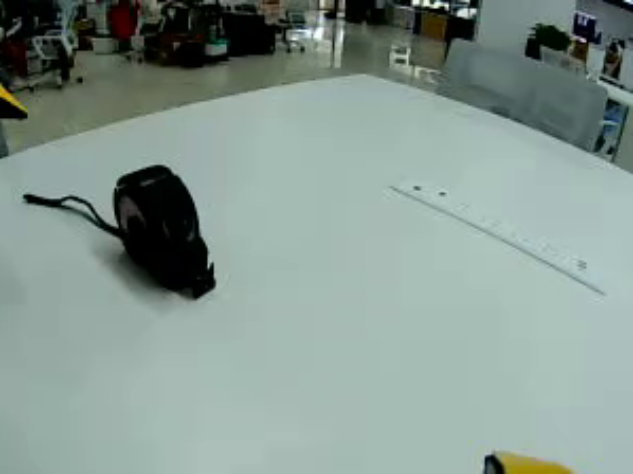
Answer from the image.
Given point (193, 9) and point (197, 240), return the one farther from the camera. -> Point (193, 9), I'd say.
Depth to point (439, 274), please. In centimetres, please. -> It's roughly 41.9 cm from the lens.
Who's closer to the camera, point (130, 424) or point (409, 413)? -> Point (130, 424) sits closer.
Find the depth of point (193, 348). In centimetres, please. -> Estimated at 30.2 cm.
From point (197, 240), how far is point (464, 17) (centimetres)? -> Straight line: 631.8 cm.
